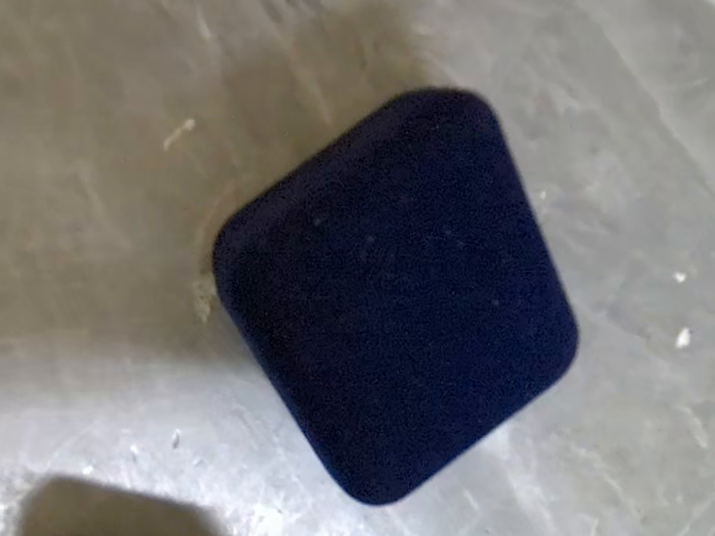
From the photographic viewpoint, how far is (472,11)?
14.1 cm

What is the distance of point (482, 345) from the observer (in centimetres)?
12.6

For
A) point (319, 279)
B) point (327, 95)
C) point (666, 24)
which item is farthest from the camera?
point (666, 24)

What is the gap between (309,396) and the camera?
11.3 centimetres

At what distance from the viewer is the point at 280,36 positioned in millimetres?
125

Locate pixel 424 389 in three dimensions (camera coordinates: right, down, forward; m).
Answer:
(0.011, 0.021, 0.123)

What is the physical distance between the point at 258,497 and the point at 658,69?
0.118m

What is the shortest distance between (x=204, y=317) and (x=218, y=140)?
31 mm

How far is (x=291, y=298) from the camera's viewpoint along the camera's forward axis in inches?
4.26

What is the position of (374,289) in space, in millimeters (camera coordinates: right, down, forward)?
(2, 4, 114)

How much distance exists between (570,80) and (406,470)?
82 millimetres

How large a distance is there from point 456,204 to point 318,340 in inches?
1.21

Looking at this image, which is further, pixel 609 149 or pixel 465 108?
pixel 609 149

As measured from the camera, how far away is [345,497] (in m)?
0.148

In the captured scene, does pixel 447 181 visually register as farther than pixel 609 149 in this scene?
No

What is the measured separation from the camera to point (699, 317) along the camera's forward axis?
0.182 metres

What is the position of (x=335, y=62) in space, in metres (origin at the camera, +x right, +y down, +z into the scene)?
(-0.006, -0.035, 0.130)

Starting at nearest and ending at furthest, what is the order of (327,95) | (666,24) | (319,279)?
(319,279)
(327,95)
(666,24)

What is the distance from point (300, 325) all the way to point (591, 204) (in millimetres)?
80

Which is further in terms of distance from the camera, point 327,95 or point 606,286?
point 606,286

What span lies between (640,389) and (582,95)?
0.226ft

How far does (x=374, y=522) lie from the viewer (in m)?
0.153

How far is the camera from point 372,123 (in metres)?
0.118
